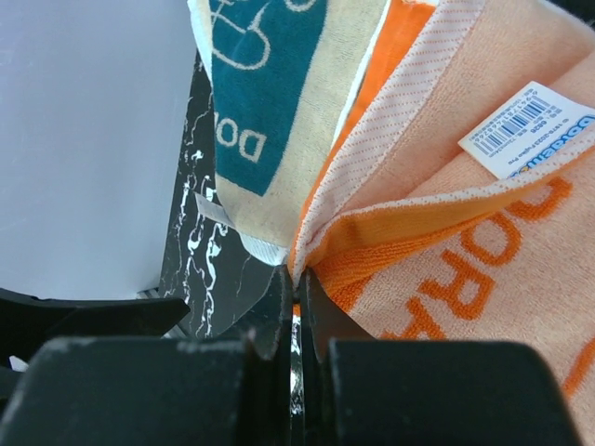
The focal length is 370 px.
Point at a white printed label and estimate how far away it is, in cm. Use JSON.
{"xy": [523, 134], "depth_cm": 15.2}
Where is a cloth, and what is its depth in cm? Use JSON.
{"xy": [441, 278], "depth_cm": 15.6}
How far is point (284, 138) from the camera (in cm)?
31.1
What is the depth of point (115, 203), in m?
0.47
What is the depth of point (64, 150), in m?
0.39
